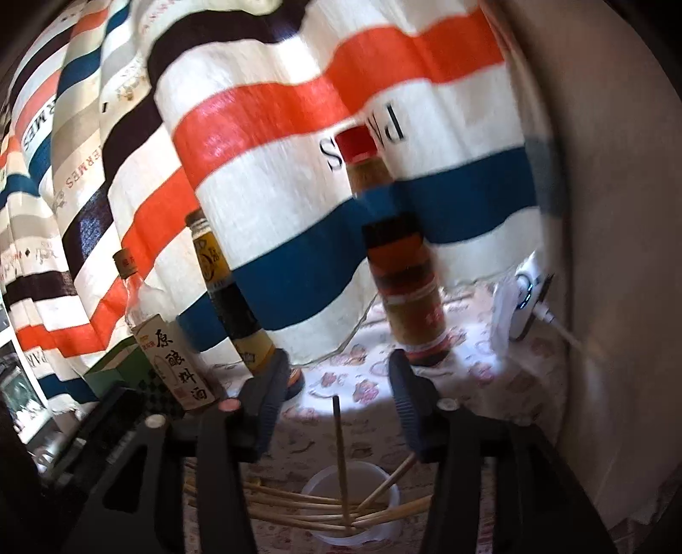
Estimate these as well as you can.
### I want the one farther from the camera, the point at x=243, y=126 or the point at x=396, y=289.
the point at x=396, y=289

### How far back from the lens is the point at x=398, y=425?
~0.250 m

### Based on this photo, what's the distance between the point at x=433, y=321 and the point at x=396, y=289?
~0.052 m

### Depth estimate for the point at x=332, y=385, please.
~0.294 m

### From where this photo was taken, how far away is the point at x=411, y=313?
~0.246 m

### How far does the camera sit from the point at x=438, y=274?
~0.237 m

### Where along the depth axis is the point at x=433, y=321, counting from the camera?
~0.250 m

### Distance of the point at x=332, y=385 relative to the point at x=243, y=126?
~0.282 m

